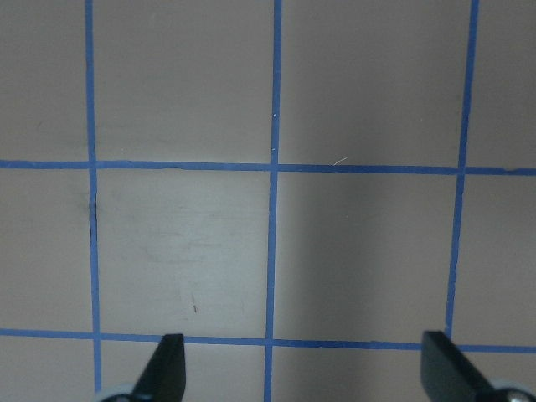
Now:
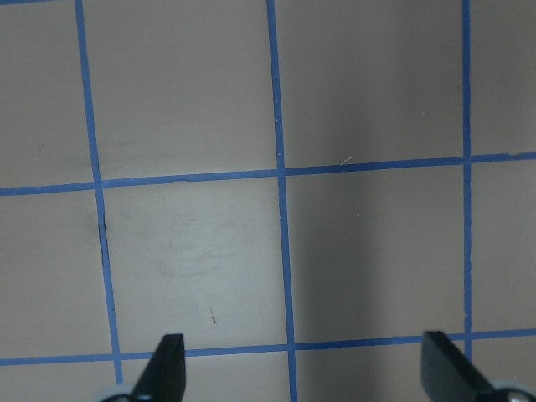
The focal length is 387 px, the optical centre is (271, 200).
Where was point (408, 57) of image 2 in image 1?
[410, 63]
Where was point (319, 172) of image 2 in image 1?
[312, 170]
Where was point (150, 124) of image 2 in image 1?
[148, 108]
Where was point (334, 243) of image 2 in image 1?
[321, 242]
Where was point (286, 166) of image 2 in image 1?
[279, 161]
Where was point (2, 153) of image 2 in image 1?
[1, 125]
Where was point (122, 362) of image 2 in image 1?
[102, 341]
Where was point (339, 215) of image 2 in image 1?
[328, 215]
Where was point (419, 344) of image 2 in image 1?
[396, 350]
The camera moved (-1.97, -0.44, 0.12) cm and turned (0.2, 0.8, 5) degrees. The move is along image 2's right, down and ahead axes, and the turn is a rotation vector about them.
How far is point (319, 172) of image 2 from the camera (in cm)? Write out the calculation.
In image 1: (312, 170)
Lens distortion: small
Without the rotation = (312, 170) rotated by (-0.2, -0.8, -5) degrees = (304, 168)
Parallax in x = 304 − 319 = -15 px
Pixels from centre = 304 − 271 = 33 px
Depth = (focal length × move right − pixels from centre × move ahead) ÷ parallax = (387 × (-1.97) − 33 × 0.12) ÷ (-15) = (-762.39 − 3.96) ÷ (-15) = -766.35 ÷ (-15) = 51.1 cm
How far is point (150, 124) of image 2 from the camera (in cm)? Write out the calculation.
In image 1: (148, 108)
Lens distortion: small
Without the rotation = (148, 108) rotated by (-0.2, -0.8, -5) degrees = (135, 120)
Parallax in x = 135 − 150 = -15 px
Pixels from centre = 135 − 271 = -136 px
Depth = (focal length × move right − pixels from centre × move ahead) ÷ parallax = (387 × (-1.97) − (-136) × 0.12) ÷ (-15) = (-762.39 − (-16.32)) ÷ (-15) = -746.07 ÷ (-15) = 49.7 cm
